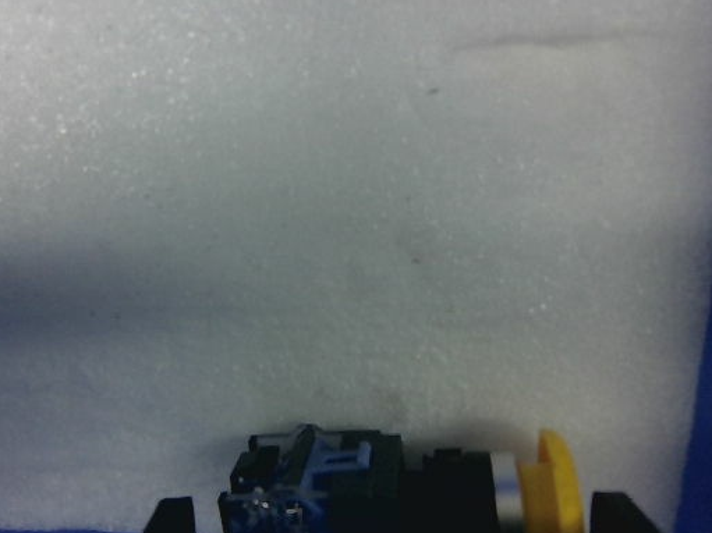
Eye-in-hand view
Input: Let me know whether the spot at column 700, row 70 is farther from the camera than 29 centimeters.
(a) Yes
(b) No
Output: b
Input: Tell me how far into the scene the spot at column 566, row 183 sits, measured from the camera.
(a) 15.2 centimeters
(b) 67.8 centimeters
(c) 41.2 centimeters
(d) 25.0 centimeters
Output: a
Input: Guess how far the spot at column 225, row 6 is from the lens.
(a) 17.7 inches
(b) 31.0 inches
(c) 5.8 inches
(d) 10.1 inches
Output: c
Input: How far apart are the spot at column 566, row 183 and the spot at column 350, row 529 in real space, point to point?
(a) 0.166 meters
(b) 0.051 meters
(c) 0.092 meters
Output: c
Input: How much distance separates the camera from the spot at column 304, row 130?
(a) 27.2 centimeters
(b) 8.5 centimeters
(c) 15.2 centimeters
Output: c
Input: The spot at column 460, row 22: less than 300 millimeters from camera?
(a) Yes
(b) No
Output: a
